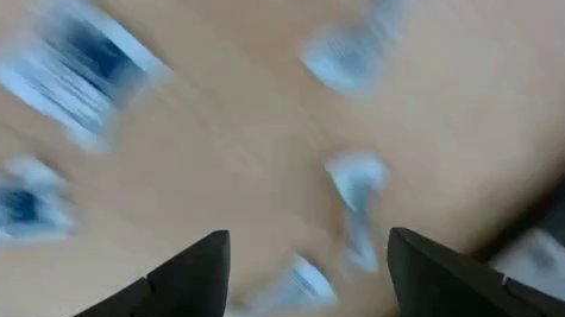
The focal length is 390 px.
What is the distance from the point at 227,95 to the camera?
0.523 ft

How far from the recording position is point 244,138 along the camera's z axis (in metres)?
0.169

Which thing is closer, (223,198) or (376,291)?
(223,198)

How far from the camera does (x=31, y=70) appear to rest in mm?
142

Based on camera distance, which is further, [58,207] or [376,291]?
[376,291]

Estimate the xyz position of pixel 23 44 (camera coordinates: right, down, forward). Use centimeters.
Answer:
(-9.4, -4.1, 13.7)

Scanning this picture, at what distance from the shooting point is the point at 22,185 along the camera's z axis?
0.525 feet

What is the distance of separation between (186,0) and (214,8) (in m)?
0.011

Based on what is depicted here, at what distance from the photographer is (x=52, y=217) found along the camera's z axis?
0.168 m

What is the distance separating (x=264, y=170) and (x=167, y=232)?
0.057m

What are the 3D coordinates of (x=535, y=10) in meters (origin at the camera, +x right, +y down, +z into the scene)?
(0.103, -0.060, 0.162)

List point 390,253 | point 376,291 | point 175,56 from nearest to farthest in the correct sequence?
point 390,253 → point 175,56 → point 376,291

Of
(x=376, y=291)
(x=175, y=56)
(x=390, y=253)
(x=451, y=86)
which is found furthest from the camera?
(x=376, y=291)

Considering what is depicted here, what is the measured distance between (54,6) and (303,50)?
0.092m

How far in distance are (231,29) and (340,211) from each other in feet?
0.330

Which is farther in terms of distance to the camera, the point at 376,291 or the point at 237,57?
the point at 376,291

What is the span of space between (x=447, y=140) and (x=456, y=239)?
62 mm

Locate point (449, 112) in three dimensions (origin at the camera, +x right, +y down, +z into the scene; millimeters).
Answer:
(75, -21, 177)

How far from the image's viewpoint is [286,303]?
0.706 feet

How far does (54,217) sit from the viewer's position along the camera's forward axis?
0.552ft

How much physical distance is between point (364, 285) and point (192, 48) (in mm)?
158

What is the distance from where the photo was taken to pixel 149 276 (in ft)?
0.237

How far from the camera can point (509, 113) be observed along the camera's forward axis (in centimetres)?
18.2
